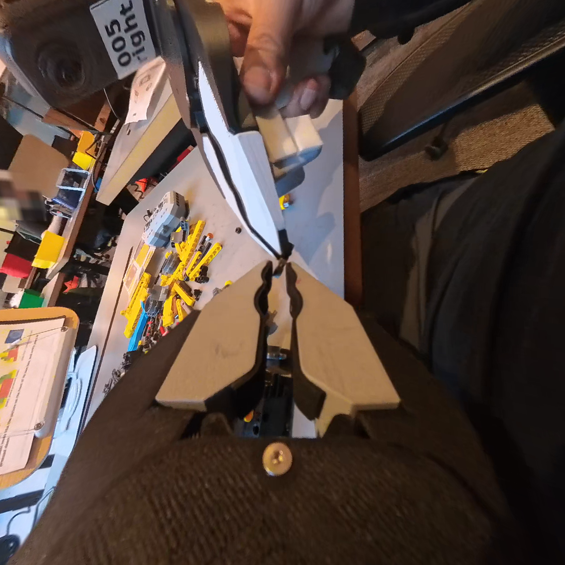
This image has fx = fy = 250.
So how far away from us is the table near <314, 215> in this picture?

22.8 centimetres.

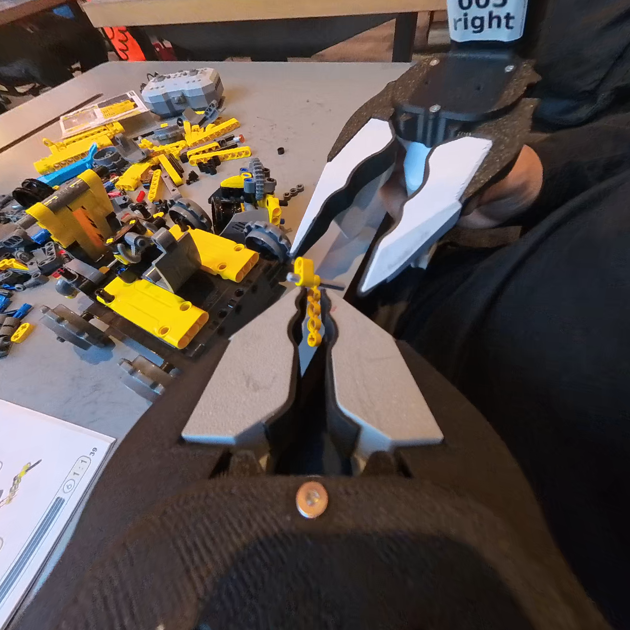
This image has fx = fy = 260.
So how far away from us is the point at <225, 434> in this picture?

6.5 centimetres.

